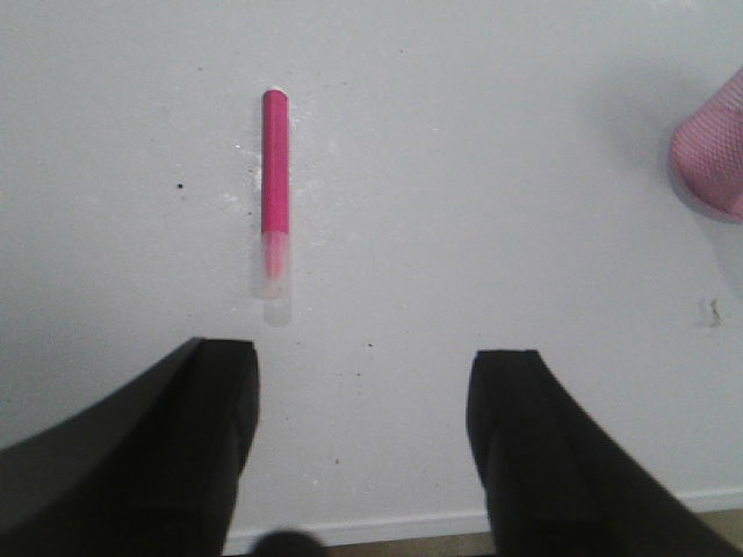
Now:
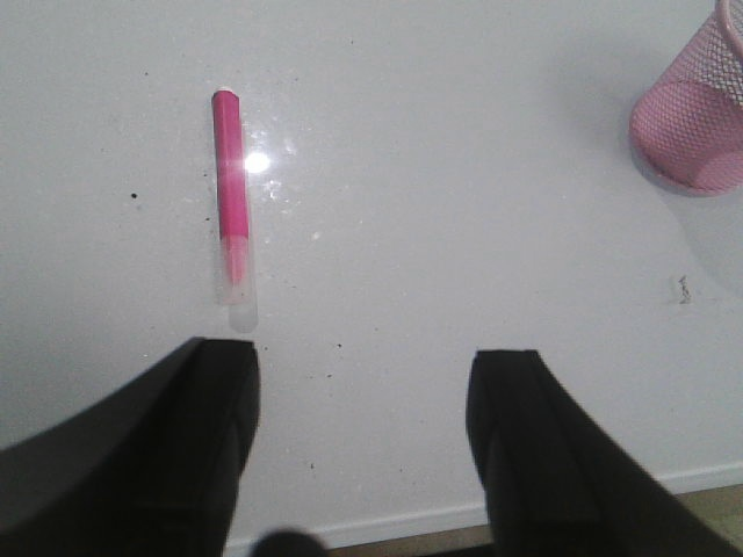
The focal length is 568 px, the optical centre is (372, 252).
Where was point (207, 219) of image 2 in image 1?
[249, 214]
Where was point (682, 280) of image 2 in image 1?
[712, 303]
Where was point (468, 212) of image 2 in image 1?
[503, 224]
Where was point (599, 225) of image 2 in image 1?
[633, 245]
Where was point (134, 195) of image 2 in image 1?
[178, 186]
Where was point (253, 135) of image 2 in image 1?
[300, 135]
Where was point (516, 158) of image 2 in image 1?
[553, 173]
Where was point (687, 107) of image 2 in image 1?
[730, 134]
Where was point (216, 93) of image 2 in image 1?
[267, 92]
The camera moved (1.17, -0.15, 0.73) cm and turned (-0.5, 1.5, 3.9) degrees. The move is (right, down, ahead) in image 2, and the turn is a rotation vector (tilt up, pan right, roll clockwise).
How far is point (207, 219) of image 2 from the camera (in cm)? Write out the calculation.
Match in image 1: (249, 214)
Lens distortion: small
Corrected for the turn = (249, 214) rotated by (0.5, -1.5, -3.9) degrees = (231, 218)
Shift in x = 231 - 207 = 24 px
Pixels from centre = 231 - 372 = -141 px
Depth = (focal length * move right - pixels from centre * move ahead) / shift = (568 * 1.17 - (-141) * 0.73) / 24 = (664.56 - (-102.93)) / 24 = 767.49 / 24 = 32.0 cm
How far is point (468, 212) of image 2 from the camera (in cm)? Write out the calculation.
Match in image 1: (503, 224)
Lens distortion: small
Corrected for the turn = (503, 224) rotated by (0.5, -1.5, -3.9) degrees = (485, 211)
Shift in x = 485 - 468 = 17 px
Pixels from centre = 485 - 372 = 113 px
Depth = (focal length * move right - pixels from centre * move ahead) / shift = (568 * 1.17 - 113 * 0.73) / 17 = (664.56 - 82.49) / 17 = 582.07 / 17 = 34.2 cm
